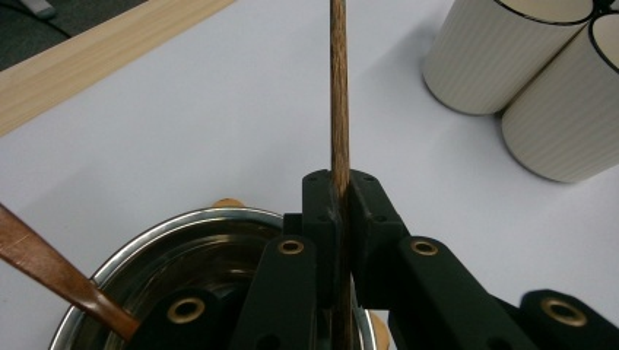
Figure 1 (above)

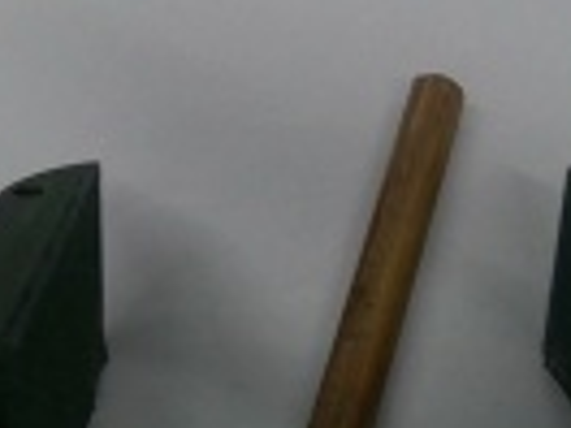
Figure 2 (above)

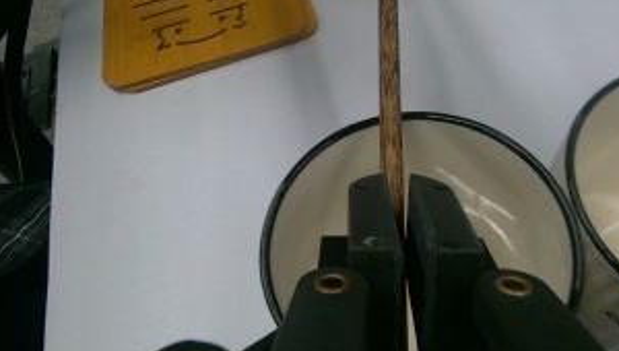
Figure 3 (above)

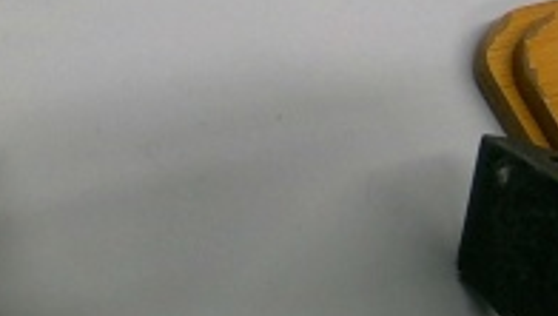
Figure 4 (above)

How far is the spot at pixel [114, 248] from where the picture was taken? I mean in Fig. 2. 113 millimeters
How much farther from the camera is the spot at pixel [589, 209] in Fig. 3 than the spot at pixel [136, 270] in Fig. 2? 84 millimeters
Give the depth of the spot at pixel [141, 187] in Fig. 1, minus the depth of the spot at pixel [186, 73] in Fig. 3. -86 millimeters
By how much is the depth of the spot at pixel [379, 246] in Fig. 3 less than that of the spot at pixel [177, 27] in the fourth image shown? 48 millimeters
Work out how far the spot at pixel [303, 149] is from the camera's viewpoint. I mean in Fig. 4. 115 millimeters
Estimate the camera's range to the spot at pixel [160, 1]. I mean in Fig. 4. 124 millimeters
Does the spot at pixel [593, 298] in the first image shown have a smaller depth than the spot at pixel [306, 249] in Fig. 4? no
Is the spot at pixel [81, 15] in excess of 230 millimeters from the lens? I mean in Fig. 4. no
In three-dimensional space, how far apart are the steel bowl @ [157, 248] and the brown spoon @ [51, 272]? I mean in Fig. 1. 41 millimeters
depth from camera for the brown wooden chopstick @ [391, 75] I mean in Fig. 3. 115 millimeters
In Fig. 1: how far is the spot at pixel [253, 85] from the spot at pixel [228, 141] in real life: 62 millimeters
